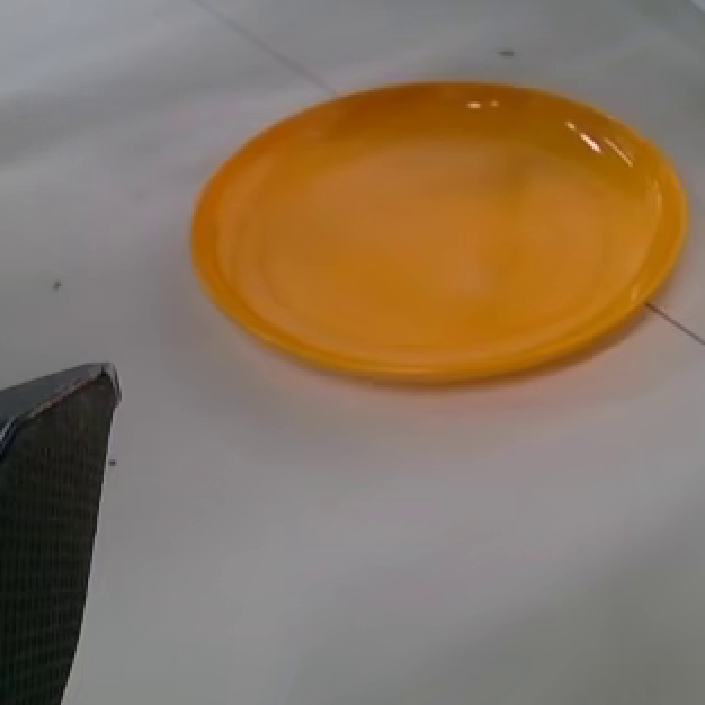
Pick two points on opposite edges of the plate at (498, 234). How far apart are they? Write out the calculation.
True span ≈ 19.4 cm
Opposite edges: (190, 234), (685, 234)
Apparent span = 685 − 190 = 495 px
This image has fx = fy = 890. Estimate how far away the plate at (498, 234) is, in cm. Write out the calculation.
Depth = focal length × true span / apparent span = 890 × 19.4 / 495 = 34.9 cm
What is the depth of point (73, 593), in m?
0.09
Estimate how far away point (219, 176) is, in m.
0.40
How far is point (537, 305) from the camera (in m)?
0.33
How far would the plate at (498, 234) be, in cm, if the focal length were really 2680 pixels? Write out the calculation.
Depth = focal length × true span / apparent span = 2680 × 19.4 / 495 = 105.0 cm
